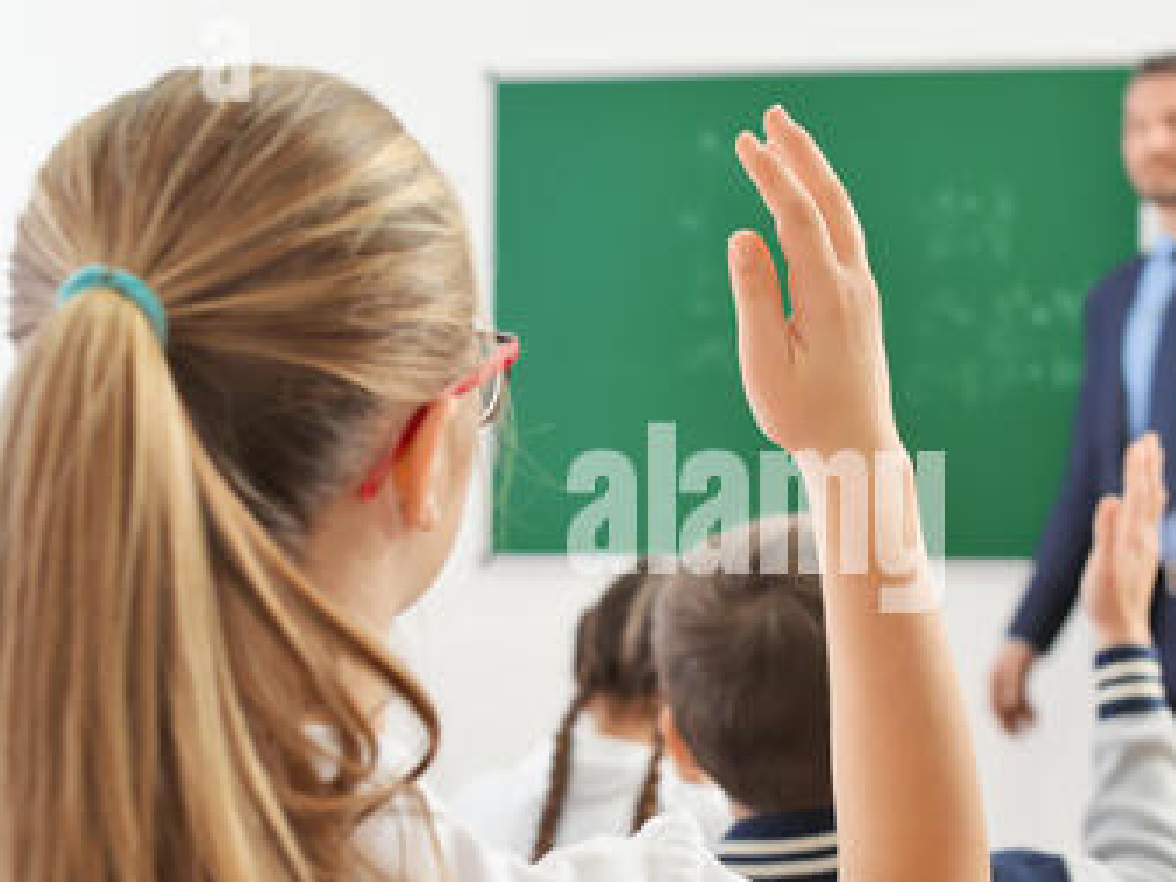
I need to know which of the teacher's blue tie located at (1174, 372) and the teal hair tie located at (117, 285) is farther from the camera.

the teacher's blue tie

